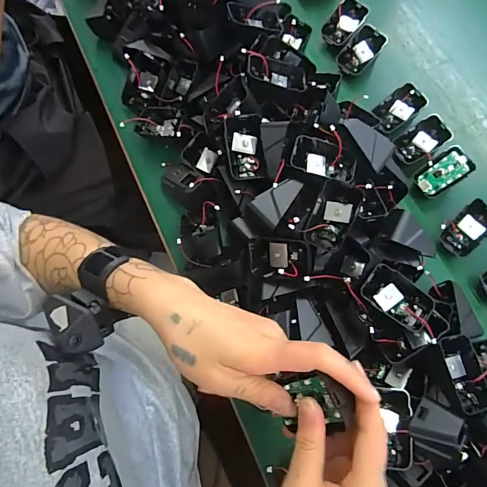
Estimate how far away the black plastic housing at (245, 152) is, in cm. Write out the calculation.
Endpoints: (241, 116), (248, 180)
Real span ≈ 7.4 cm
Apparent span = √((248 − 241)² + (180 − 116)²) = 64 px
Focal length ≈ 370 px
Depth = focal length × real span / apparent span = 370 × 7.4 / 64 = 42.8 cm
